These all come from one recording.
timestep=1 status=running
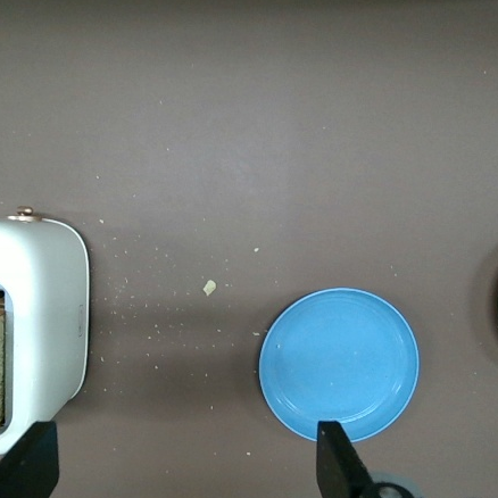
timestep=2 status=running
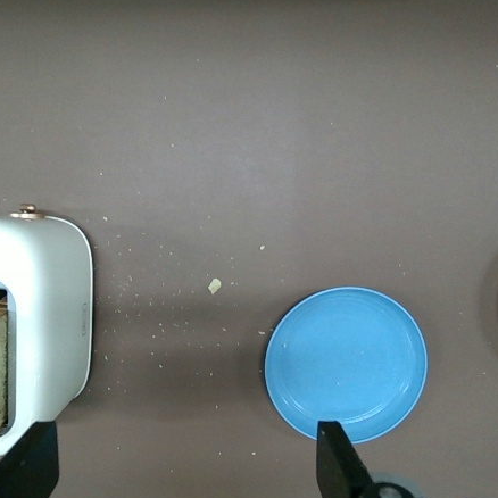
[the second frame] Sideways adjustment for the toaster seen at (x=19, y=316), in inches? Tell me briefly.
Best guess: 6.5 inches to the left.
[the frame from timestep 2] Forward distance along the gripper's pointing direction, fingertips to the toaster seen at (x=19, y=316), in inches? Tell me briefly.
Around 8.9 inches to go.
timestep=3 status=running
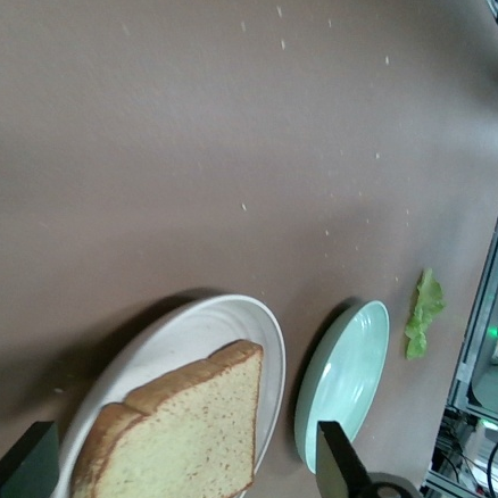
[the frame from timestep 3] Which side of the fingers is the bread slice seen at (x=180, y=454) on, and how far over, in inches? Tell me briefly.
0.5 inches to the left, more or less.
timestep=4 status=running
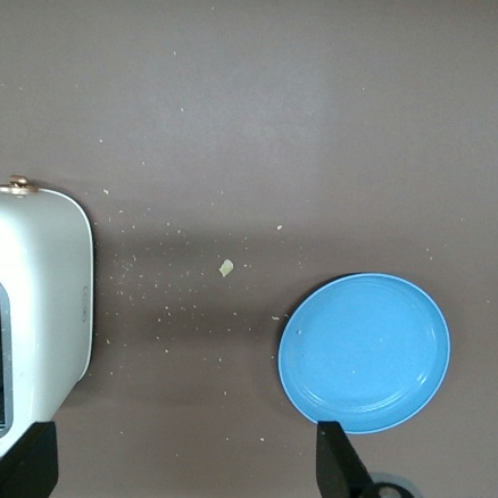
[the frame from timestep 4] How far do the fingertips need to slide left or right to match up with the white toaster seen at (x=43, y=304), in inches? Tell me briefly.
Estimate: 5.2 inches to the left.
